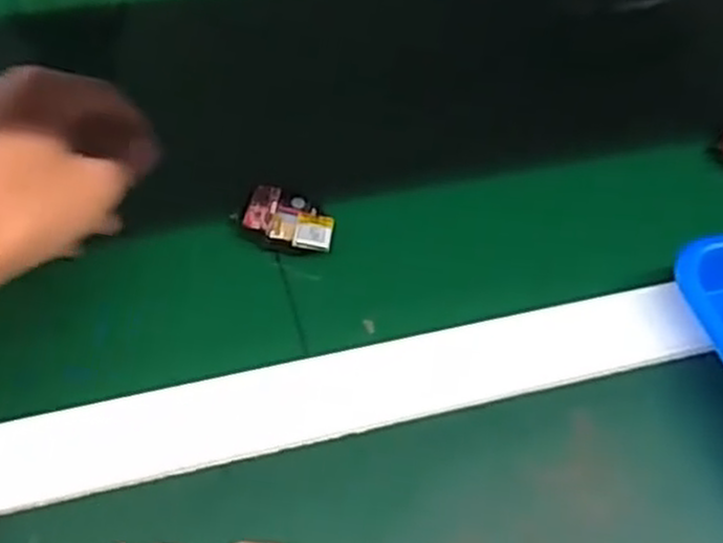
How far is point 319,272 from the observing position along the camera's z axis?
0.445 metres

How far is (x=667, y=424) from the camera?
412mm

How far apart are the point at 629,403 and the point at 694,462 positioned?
3.7cm

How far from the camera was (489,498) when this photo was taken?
1.270 feet

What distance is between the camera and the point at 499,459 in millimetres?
397

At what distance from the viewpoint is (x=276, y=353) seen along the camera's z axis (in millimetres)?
415

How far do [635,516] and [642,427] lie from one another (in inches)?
1.73

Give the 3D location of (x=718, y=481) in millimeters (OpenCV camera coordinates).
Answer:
(154, 91, 394)

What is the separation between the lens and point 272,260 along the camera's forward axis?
44.1 cm

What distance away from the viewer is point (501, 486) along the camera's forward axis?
390 mm

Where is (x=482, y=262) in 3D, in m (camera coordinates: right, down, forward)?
(0.065, -0.006, 0.470)

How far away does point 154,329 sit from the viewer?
15.91 inches

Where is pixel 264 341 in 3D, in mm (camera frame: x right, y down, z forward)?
(-50, 34, 415)

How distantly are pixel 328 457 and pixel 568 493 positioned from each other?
10.9 cm

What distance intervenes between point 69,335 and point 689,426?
0.966 feet

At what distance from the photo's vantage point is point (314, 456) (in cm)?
37.6
